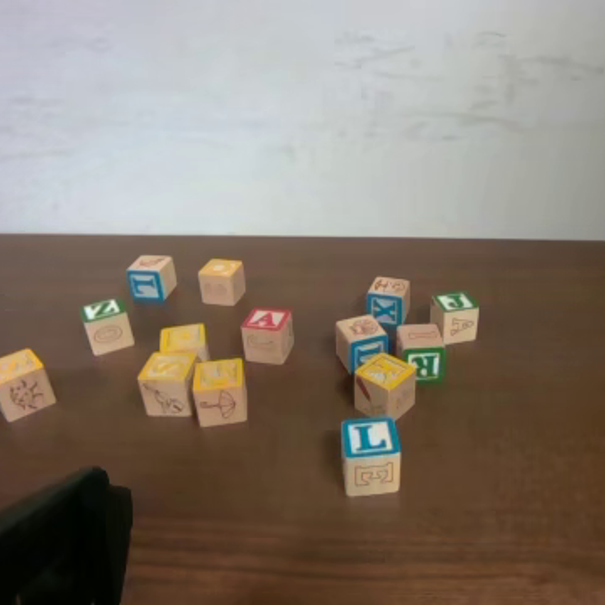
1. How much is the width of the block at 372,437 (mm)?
Around 31 millimetres.
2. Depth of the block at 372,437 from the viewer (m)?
Around 0.304 metres.
